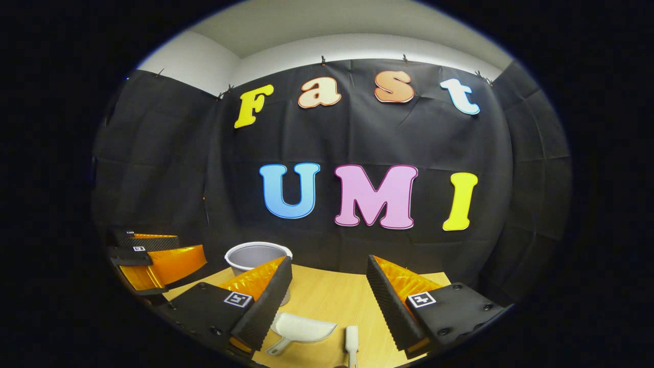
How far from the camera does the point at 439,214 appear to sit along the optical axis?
698 mm

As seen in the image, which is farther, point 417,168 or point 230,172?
point 230,172

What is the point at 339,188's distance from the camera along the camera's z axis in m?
0.848

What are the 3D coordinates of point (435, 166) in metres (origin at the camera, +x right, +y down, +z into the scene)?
(0.538, -0.120, 0.693)

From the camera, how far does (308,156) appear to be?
0.892 metres

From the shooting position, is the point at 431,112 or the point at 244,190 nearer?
the point at 431,112

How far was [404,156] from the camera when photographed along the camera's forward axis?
73.7 centimetres

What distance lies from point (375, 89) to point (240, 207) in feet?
4.112

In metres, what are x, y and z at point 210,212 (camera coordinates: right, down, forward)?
(-0.932, 0.223, 1.036)

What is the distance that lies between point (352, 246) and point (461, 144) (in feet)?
2.894

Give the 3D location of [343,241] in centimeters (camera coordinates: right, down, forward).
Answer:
(8.2, 33.4, 85.5)

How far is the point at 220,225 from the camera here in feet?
3.555

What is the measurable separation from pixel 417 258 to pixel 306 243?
2.147 feet

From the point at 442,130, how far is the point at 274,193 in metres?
1.055

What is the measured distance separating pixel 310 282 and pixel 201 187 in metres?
1.103

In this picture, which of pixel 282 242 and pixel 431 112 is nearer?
pixel 431 112

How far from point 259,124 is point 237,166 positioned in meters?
0.380

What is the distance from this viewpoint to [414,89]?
678 mm

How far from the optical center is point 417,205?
731 millimetres

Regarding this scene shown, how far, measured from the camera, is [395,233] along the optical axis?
770 millimetres

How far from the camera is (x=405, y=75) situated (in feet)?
2.217
